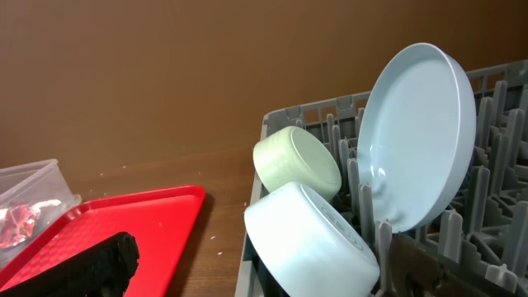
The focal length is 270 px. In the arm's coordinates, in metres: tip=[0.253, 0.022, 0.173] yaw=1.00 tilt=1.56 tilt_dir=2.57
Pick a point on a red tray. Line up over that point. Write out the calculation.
Red tray: at (154, 214)
Spot straight below the gripper: below the image
Offset right in the image ≈ -0.235 m
Offset up in the image ≈ 0.301 m
Image right, in the arm's axes = (cos(yaw), sin(yaw)) = (cos(1.00), sin(1.00)) = (0.540, 0.841)
Image up, in the arm's axes = (-sin(yaw), cos(yaw)) = (-0.841, 0.540)
Move = offset right * image right + offset up * image up = -0.235 * (0.540, 0.841) + 0.301 * (-0.841, 0.540) = (-0.380, -0.035) m
Goal = tip + move = (0.253, 0.022) + (-0.380, -0.035) = (-0.127, -0.013) m
Length of the move = sqrt((-0.380)^2 + (-0.035)^2) = 0.382 m
Lined up to begin with (within 0.02 m)? 0.382 >= 0.02, so no
